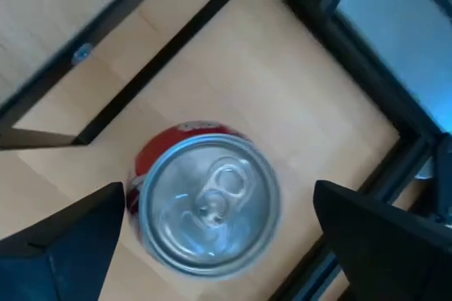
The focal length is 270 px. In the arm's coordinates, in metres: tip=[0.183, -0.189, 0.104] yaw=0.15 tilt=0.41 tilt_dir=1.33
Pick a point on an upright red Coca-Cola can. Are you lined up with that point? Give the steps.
Upright red Coca-Cola can: pixel (205, 203)
Spot straight below the gripper: (216, 195)
Offset right in the picture ≈ -0.005 m
Offset up in the picture ≈ -0.002 m
Picture right, in the arm's axes = (cos(yaw), sin(yaw)) = (cos(0.15), sin(0.15)) = (0.989, 0.149)
Picture up, in the arm's axes = (-sin(yaw), cos(yaw)) = (-0.149, 0.989)
Move = offset right * picture right + offset up * picture up = -0.005 * (0.989, 0.149) + (-0.002) * (-0.149, 0.989) = (-0.005, -0.003) m
Goal = tip + move = (0.183, -0.189) + (-0.005, -0.003) = (0.178, -0.192) m
Length of the move = sqrt((-0.005)^2 + (-0.003)^2) = 0.006 m
Lined up (within 0.02 m)? 0.006 < 0.02, so yes
